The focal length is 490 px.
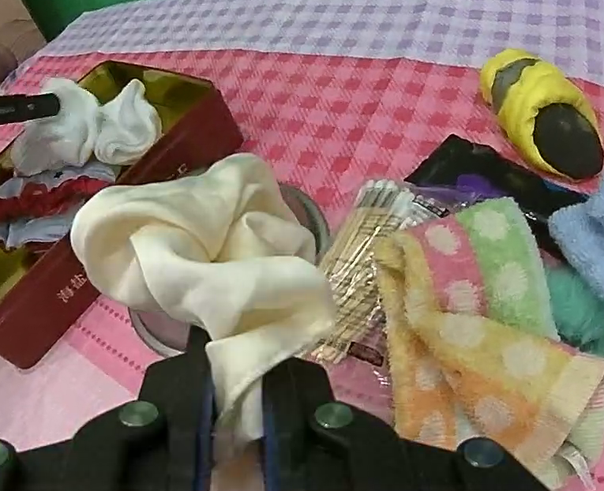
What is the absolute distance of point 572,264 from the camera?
0.593 ft

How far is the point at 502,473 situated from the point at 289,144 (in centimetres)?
29.0

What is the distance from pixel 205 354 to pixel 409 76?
0.969 ft

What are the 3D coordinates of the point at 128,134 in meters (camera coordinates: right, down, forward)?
(-0.136, -0.086, 0.357)

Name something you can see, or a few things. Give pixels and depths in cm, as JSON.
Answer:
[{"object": "dotted pastel towel", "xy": [470, 323], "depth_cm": 16.8}, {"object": "yellow rolled sock", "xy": [551, 118], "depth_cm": 24.1}, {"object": "dark wrapper", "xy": [478, 165], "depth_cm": 25.7}, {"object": "cream cloth", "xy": [202, 260], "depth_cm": 11.0}, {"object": "white cloth", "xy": [59, 133], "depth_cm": 33.6}, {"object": "tin", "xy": [52, 294], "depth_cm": 27.4}]

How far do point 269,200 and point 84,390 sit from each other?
0.675 ft

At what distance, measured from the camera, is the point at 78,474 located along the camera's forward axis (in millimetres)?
61

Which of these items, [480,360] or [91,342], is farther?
[91,342]

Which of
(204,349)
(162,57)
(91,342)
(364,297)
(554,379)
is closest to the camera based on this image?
(204,349)

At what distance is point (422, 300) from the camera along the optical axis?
180mm

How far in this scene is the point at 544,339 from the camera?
15.2 cm

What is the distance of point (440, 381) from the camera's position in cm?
17.4

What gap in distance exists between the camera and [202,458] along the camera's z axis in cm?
7.7

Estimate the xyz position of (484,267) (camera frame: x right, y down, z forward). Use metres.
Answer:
(0.071, 0.010, 0.180)

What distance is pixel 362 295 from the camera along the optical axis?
0.234 meters

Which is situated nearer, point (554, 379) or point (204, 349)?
point (204, 349)

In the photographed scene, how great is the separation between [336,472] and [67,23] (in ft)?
3.014

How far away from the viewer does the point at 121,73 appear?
40.0 cm
